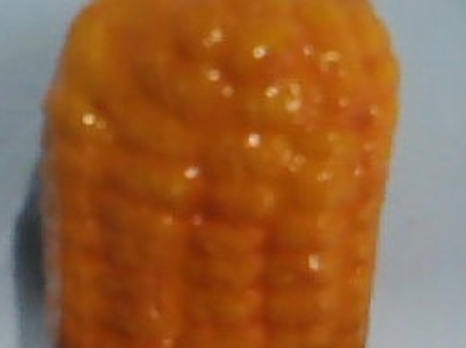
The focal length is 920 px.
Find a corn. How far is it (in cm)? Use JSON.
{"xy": [221, 105], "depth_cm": 9.7}
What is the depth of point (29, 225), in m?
0.15
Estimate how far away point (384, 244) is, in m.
0.16
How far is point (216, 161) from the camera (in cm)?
9.8
